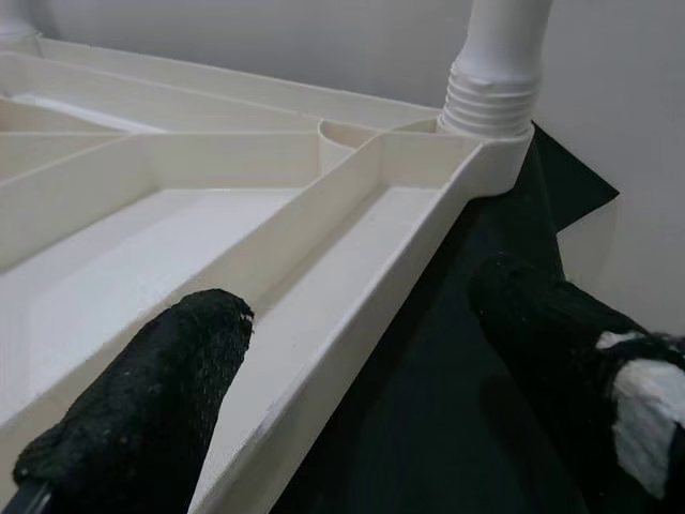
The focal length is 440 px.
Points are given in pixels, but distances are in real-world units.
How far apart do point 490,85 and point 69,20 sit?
0.468m

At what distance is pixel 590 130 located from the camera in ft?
1.275

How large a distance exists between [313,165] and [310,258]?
68mm

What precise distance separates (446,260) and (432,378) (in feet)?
0.250

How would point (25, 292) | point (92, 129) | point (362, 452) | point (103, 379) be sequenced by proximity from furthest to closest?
point (92, 129), point (25, 292), point (362, 452), point (103, 379)

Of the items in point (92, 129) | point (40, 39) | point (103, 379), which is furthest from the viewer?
point (40, 39)

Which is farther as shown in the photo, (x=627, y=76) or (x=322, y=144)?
(x=627, y=76)

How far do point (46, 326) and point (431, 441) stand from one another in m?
0.149

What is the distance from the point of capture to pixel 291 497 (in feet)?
0.382

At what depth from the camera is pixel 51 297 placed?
0.592ft

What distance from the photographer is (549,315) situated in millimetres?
73

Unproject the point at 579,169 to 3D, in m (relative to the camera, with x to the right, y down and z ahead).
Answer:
(0.215, -0.081, 0.402)

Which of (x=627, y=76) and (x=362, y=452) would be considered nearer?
(x=362, y=452)

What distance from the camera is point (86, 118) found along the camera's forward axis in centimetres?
33.1

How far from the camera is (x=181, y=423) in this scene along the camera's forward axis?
0.067 metres

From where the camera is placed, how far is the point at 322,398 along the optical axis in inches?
4.78

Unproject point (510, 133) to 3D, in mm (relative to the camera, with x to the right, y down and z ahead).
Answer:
(84, -64, 225)

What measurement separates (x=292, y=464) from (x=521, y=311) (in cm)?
7.5

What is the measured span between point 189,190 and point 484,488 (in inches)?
8.43

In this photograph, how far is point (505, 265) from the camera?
8.9 centimetres

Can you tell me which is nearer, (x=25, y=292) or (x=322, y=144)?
(x=25, y=292)

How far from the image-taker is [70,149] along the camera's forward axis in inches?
9.20

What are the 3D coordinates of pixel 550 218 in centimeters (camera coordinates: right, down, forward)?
(11.7, -2.2, 25.1)
